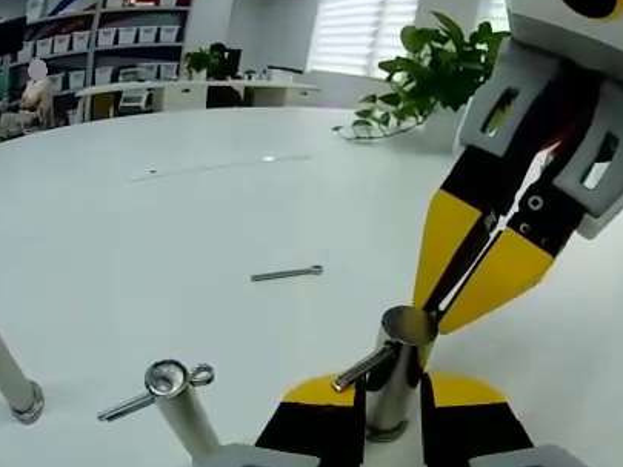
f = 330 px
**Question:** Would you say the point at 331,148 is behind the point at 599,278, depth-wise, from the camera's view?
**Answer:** Yep.

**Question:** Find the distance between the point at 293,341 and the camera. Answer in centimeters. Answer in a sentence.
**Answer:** The distance from the camera to the point at 293,341 is 17.4 cm.

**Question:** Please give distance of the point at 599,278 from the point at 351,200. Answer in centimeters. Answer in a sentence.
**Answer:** The point at 351,200 lies at a distance from the point at 599,278 of about 30.0 cm.

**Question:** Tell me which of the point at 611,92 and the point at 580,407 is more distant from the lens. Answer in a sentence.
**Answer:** In this photo, of the point at 611,92 and the point at 580,407, the more distant one is the point at 580,407.

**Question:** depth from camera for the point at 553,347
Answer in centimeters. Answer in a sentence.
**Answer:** The point at 553,347 appears at a camera distance of 16.6 cm.

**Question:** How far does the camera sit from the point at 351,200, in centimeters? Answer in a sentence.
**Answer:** From the viewpoint of this photo, the point at 351,200 is 37.0 cm away.

